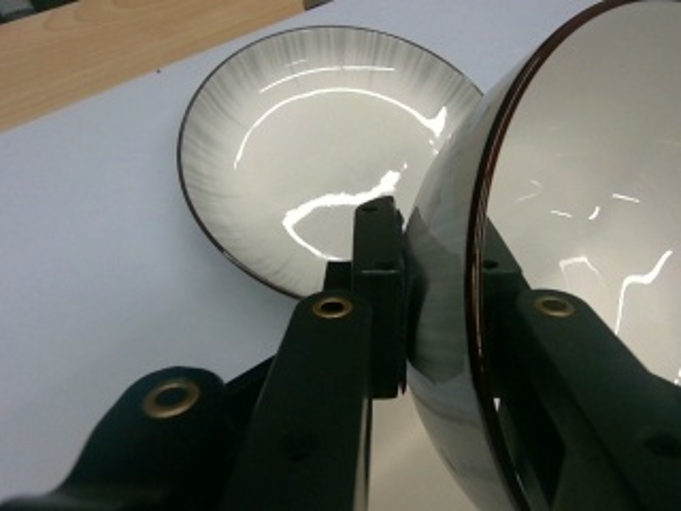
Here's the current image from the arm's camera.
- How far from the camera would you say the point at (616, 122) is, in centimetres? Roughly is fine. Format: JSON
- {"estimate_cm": 10}
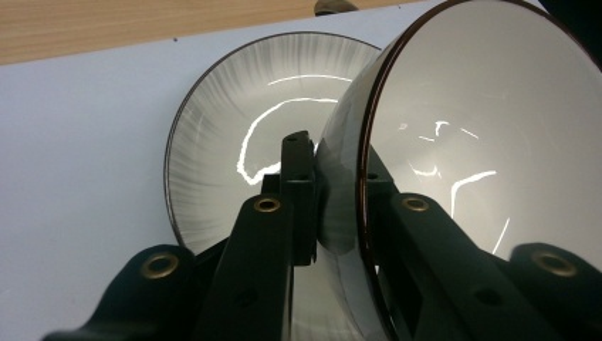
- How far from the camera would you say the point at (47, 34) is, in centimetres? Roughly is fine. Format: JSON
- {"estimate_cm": 20}
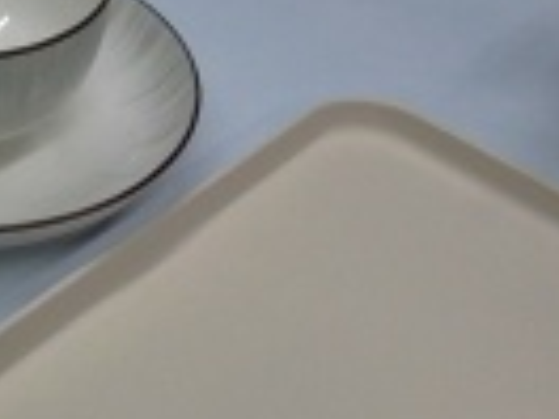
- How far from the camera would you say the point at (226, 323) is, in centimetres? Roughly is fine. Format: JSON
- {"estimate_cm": 30}
